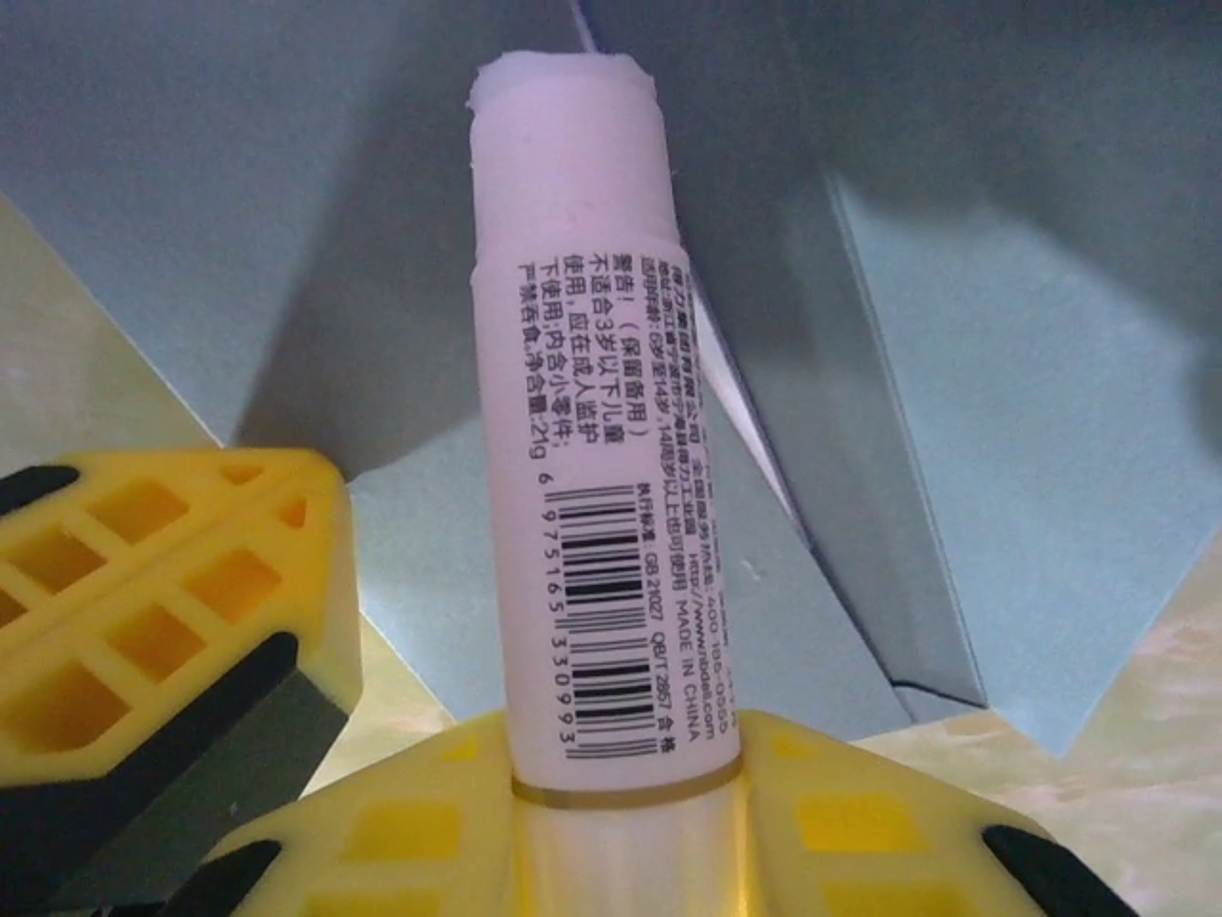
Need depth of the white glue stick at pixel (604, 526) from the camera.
Around 72 millimetres

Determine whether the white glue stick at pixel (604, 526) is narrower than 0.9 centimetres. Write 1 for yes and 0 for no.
0

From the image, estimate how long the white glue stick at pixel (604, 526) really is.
Around 77 millimetres

